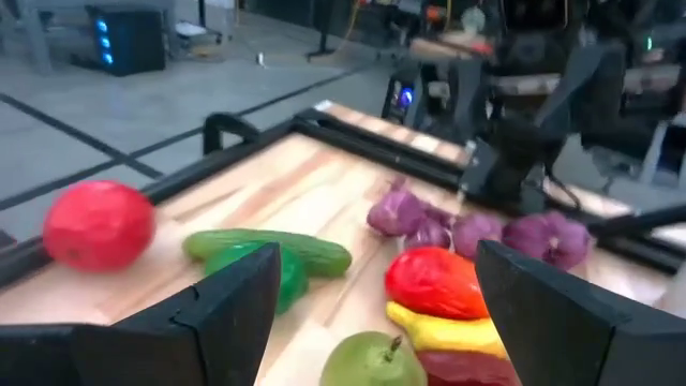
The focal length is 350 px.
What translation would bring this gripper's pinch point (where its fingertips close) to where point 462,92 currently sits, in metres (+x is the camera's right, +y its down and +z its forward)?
(0.076, -0.096, 0.148)

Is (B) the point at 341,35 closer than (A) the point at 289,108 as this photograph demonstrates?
No

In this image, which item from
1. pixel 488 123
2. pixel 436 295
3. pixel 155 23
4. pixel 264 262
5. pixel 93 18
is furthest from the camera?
pixel 155 23

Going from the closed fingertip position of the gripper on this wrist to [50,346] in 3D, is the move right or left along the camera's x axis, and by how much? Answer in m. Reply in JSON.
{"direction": "left", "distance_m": 0.041}

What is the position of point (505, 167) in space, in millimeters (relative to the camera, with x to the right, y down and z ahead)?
(231, -42, 502)

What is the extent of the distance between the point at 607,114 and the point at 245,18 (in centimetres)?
565.7

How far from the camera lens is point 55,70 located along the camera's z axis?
106.88 inches

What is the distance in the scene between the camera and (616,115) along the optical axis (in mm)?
233

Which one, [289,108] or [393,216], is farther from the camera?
[289,108]

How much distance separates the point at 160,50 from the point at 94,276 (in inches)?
131.45

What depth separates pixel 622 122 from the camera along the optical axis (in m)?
0.23

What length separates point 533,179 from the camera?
53.5 centimetres

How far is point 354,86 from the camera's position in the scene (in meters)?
3.59

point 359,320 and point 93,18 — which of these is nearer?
point 359,320

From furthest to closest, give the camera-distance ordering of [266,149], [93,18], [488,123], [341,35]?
[341,35], [93,18], [266,149], [488,123]

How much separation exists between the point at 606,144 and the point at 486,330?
202.6 centimetres

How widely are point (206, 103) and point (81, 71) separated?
1103mm

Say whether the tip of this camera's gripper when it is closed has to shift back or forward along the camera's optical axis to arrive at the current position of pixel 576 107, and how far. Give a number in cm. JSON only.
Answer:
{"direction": "forward", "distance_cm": 11.2}

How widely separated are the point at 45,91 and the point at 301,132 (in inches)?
108.33

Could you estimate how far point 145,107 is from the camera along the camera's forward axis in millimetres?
2460

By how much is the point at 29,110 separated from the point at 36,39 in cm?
91.7

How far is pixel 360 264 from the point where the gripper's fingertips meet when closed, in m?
0.28

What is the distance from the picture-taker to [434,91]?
31.7 cm

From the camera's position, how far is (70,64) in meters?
2.84

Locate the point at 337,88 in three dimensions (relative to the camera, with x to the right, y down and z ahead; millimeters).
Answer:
(-92, -1067, 3432)

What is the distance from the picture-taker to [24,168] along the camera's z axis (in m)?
1.69

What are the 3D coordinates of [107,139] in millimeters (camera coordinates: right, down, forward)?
(-1408, -333, 2029)
